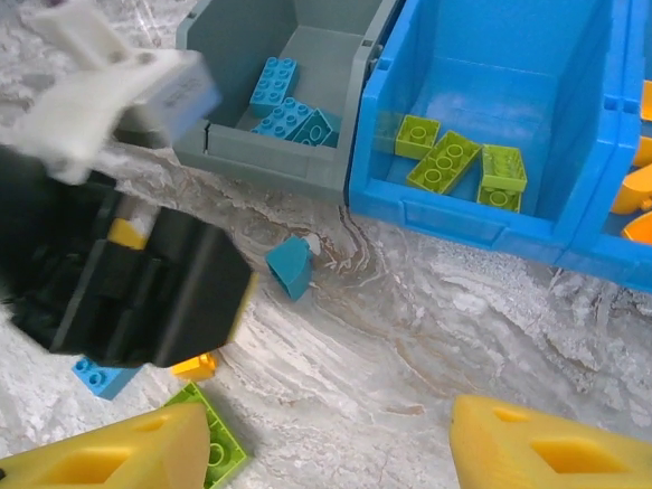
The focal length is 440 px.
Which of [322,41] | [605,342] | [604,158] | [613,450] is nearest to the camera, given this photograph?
[613,450]

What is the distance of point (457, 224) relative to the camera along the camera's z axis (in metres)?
0.307

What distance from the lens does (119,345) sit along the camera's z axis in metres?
0.152

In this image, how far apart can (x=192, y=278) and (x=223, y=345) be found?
4.0 cm

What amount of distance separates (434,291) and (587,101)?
0.545ft

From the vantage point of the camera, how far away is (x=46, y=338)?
149mm

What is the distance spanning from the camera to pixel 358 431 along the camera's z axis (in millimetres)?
287

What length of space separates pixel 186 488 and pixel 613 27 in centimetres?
35.9

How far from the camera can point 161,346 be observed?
165 mm

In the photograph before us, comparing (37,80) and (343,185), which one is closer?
(343,185)

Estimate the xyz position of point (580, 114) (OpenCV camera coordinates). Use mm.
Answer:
(175, -89, 301)

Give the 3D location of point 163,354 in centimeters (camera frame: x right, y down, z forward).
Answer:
(-6.2, 4.2, 16.5)

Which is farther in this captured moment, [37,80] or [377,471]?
[37,80]

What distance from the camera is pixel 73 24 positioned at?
17.4 cm

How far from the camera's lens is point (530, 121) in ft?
1.314

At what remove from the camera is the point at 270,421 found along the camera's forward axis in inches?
11.59

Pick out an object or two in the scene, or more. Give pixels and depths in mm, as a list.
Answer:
- blue bin (501, 86): 425 mm
- grey-blue bin (300, 36): 491 mm

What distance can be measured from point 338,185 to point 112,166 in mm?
241
